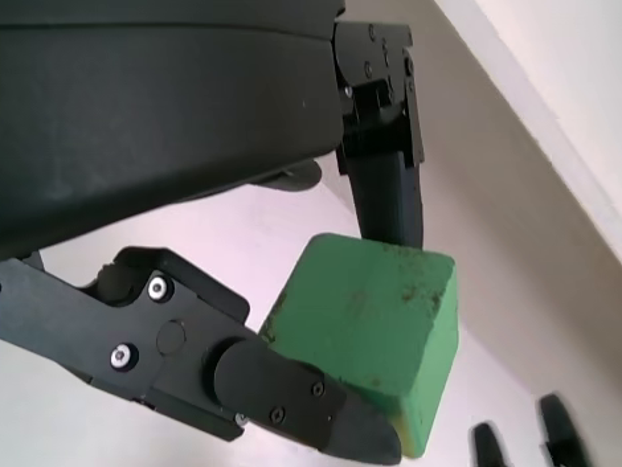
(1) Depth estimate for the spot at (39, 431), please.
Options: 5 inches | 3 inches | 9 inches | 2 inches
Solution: 9 inches
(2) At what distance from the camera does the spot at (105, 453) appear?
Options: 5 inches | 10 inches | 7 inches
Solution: 10 inches
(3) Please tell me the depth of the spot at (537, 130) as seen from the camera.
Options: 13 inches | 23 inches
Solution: 23 inches
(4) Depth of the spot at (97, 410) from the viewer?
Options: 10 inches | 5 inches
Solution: 10 inches
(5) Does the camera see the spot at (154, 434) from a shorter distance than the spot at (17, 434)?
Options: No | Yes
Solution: No
